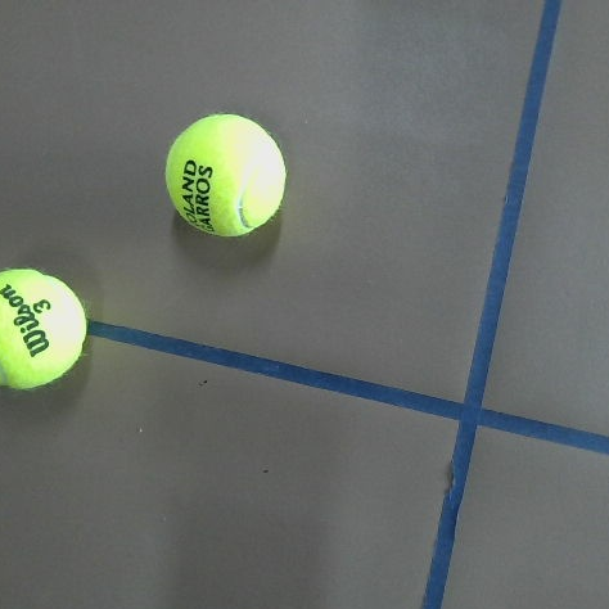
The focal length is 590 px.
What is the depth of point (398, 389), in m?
0.352
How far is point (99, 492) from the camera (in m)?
0.359
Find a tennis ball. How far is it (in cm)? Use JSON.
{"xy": [224, 166], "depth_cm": 30.9}
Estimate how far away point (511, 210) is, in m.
0.359
